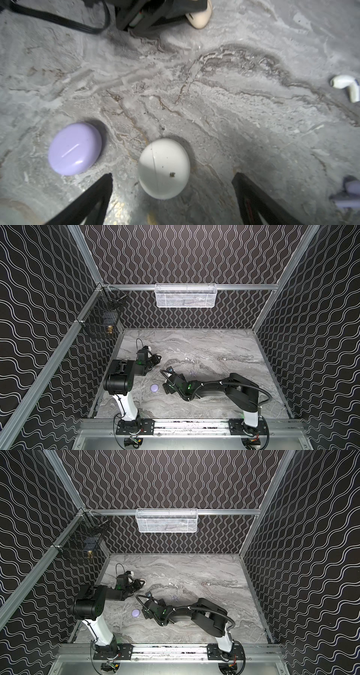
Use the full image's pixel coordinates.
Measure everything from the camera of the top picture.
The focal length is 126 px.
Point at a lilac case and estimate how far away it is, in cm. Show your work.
Pixel: (74, 149)
Edges: (59, 132), (91, 166)
Apparent size = sqrt((91 - 59)^2 + (166 - 132)^2) = 47 px
Real size ≈ 4.7 cm
Distance from the camera = focal length * real size / apparent size = 126 * 4.7 / 47 = 12.6 cm
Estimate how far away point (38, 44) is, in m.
0.202
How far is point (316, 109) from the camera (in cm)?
14.3
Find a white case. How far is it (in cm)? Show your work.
Pixel: (163, 168)
Edges: (137, 172), (190, 165)
Apparent size = sqrt((190 - 137)^2 + (172 - 165)^2) = 53 px
Real size ≈ 4.9 cm
Distance from the camera = focal length * real size / apparent size = 126 * 4.9 / 53 = 11.6 cm
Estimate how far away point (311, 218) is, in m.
0.111
